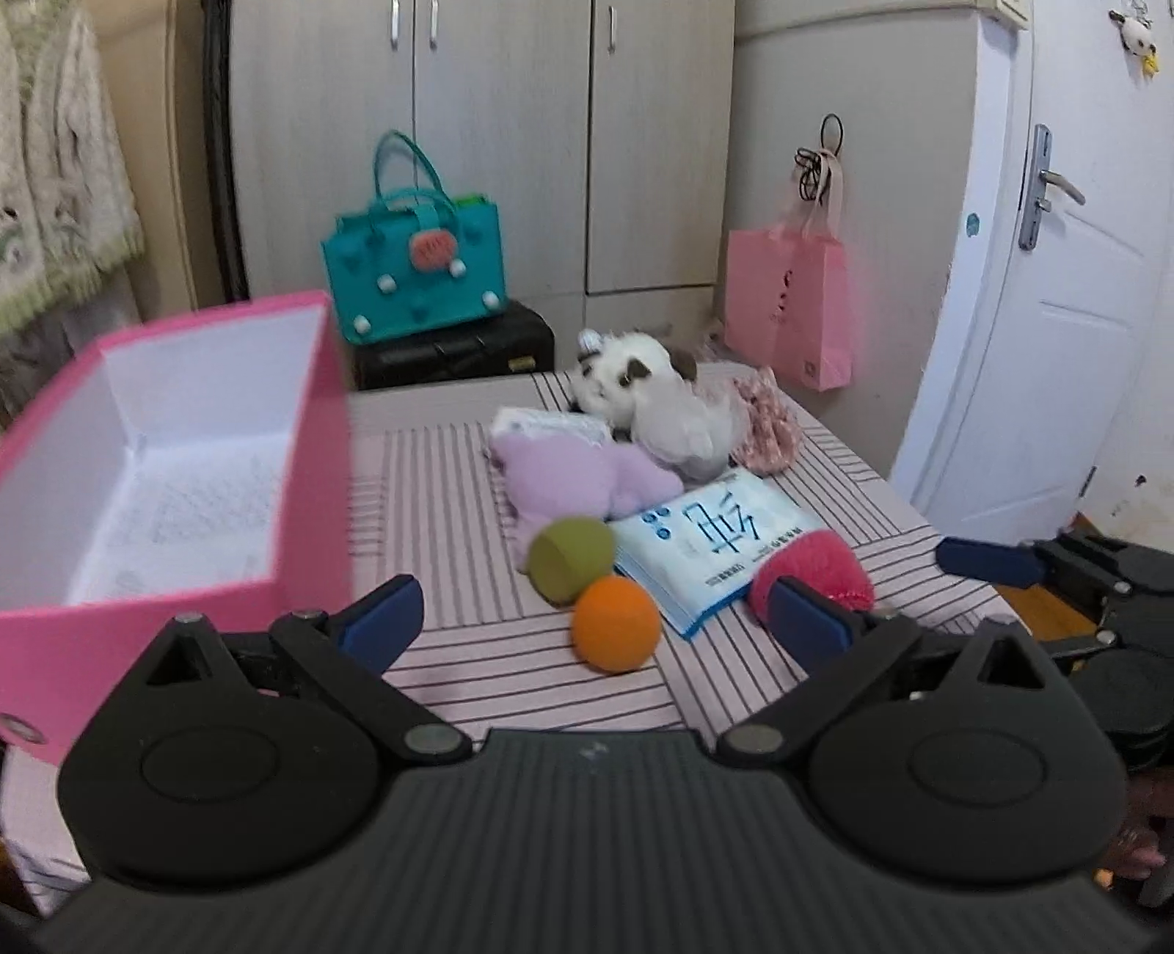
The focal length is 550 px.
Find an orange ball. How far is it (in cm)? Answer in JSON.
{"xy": [617, 617], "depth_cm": 22.6}
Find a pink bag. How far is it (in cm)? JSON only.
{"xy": [789, 299], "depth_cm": 94.5}
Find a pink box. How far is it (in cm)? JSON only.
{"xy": [177, 472], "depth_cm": 32.8}
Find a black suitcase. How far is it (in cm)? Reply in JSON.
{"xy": [511, 343], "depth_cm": 93.6}
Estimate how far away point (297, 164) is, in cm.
80.1
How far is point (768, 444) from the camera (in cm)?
36.7
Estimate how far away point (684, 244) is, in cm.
120.6
